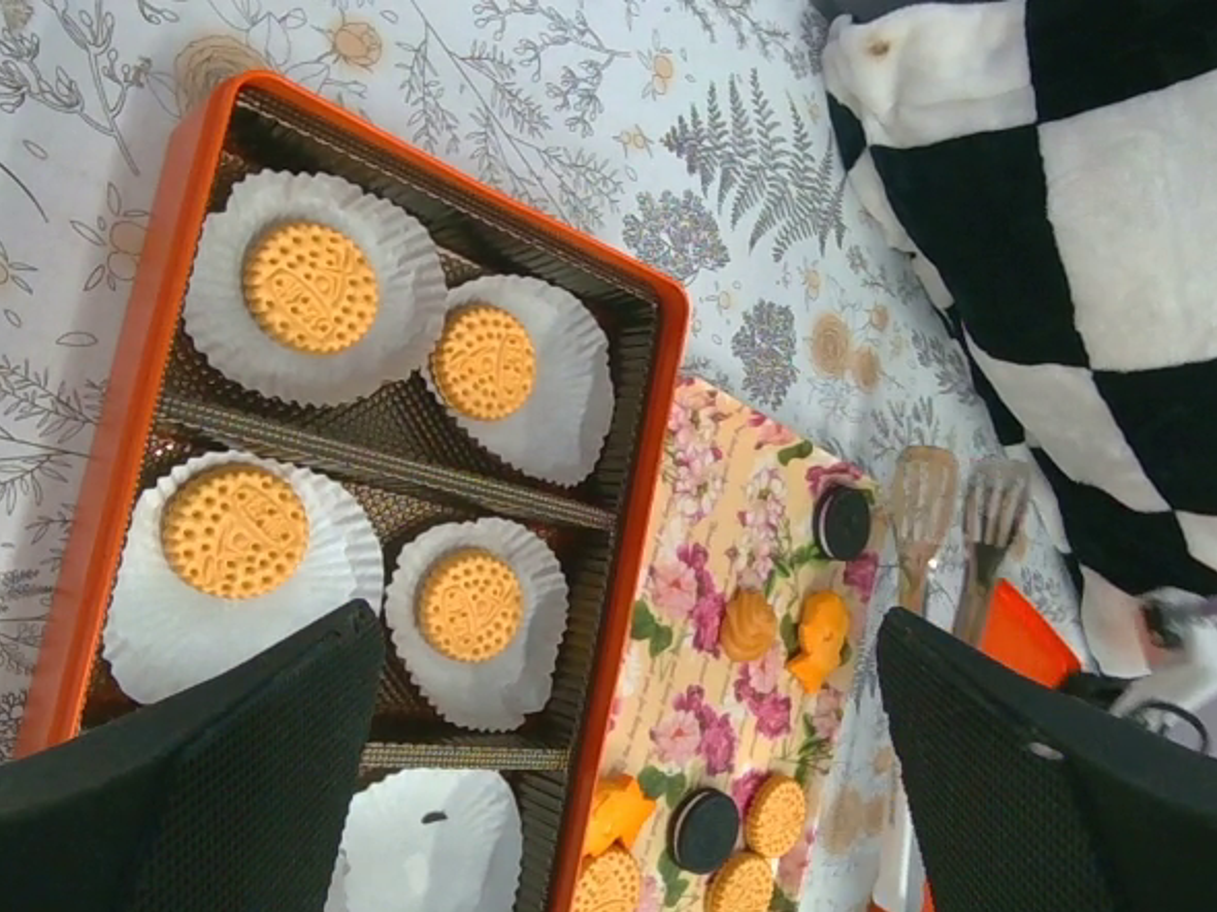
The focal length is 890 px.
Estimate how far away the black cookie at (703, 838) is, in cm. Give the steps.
Real size ≈ 4.7 cm
Endpoints: (701, 874), (708, 789)
Size in the image = √((708 − 701)² + (874 − 789)²) = 85 px
Distance = focal length × real size ÷ size in the image = 890 × 4.7 ÷ 85 = 49.2 cm
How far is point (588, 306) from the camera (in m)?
0.406
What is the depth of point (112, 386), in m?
0.286
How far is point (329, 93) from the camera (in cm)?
33.8
